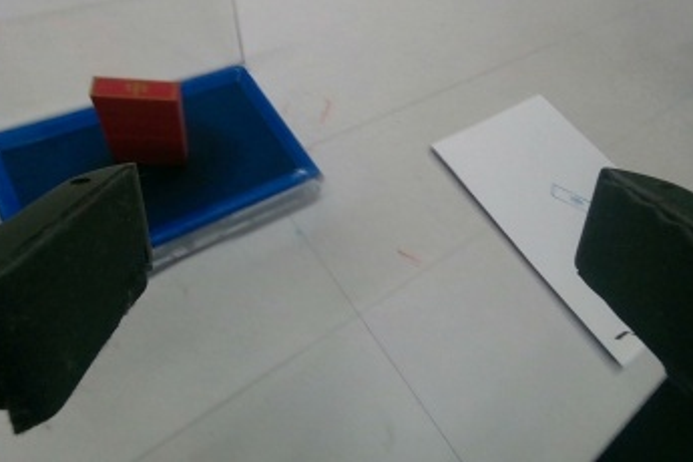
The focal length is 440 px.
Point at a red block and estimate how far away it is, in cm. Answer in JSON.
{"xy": [137, 105], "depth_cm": 17.2}
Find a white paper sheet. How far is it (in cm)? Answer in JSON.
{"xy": [523, 161], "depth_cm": 26.8}
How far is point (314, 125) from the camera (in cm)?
25.4
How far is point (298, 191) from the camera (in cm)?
22.6
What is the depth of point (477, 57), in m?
0.315
